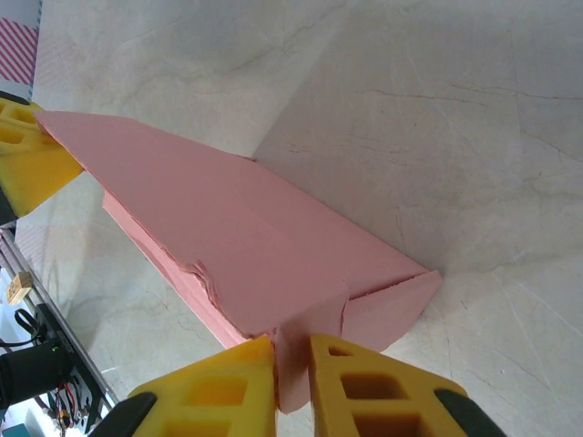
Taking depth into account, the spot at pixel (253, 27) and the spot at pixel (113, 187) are 0.19 m apart.
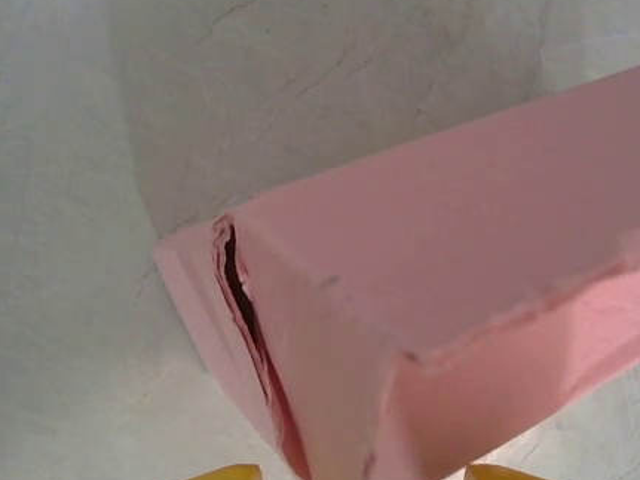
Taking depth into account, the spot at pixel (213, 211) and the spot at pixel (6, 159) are 0.05 m apart.
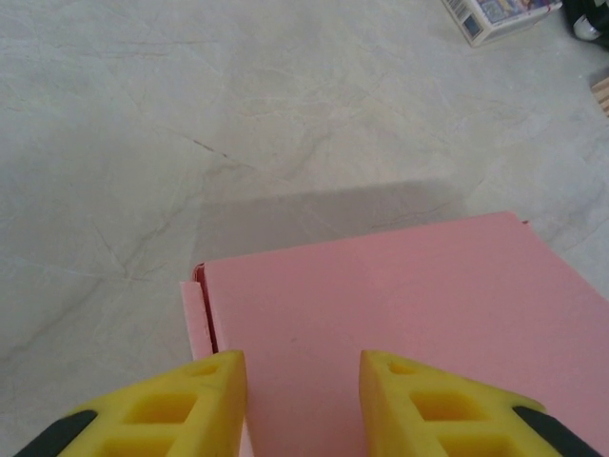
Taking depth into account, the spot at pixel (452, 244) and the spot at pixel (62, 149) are 0.17 m apart.
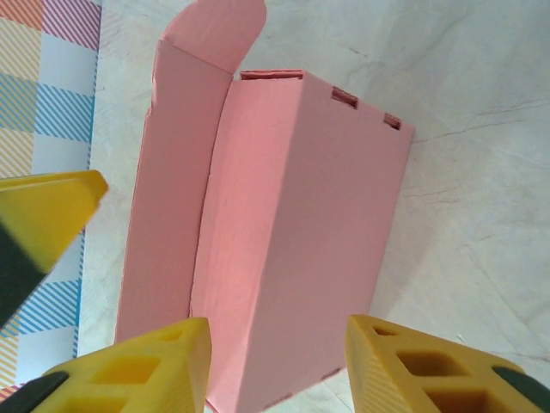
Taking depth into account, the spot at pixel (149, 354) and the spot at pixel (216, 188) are 0.09 m apart.
